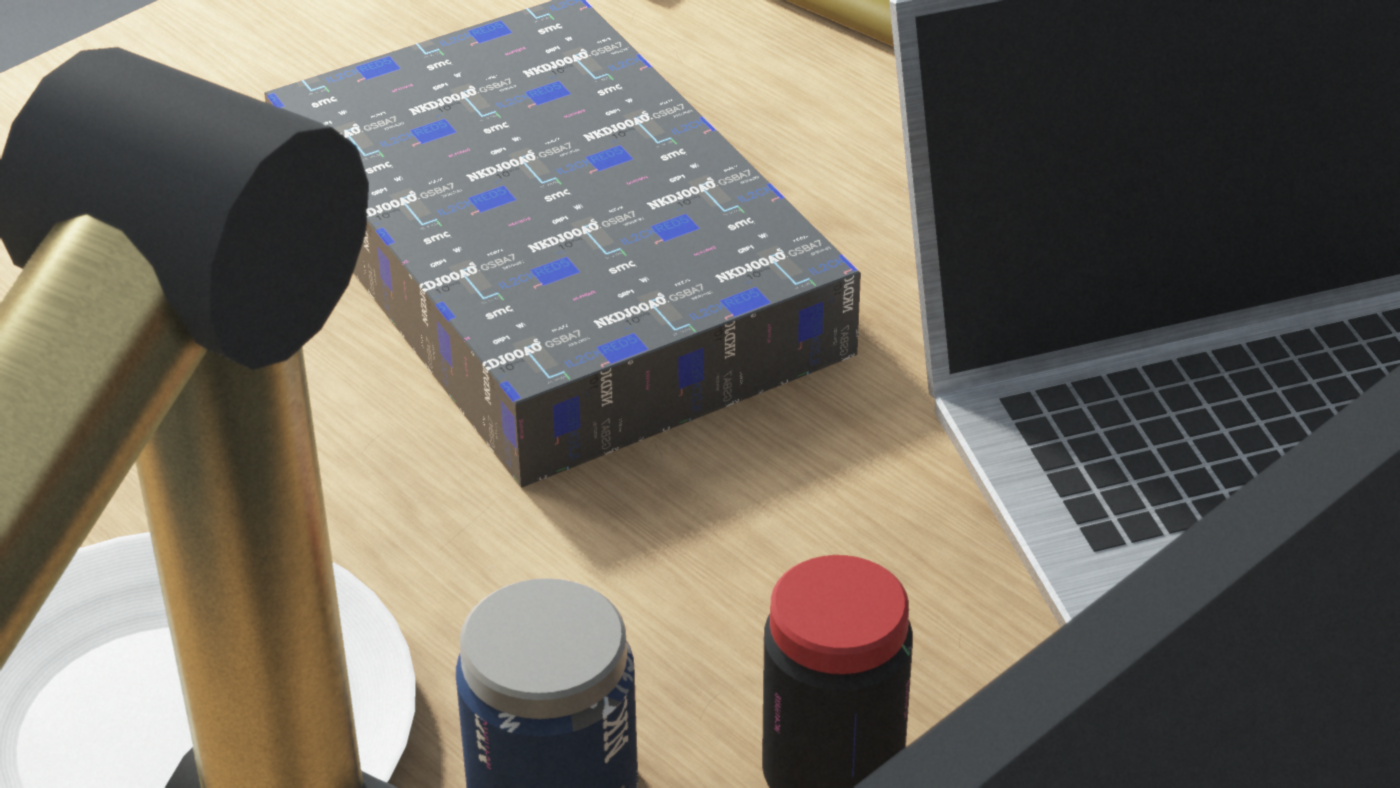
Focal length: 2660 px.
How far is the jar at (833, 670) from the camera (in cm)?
106.8
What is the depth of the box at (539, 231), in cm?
137.1
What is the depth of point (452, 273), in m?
1.306
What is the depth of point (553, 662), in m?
1.054
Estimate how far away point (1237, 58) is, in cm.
129.2
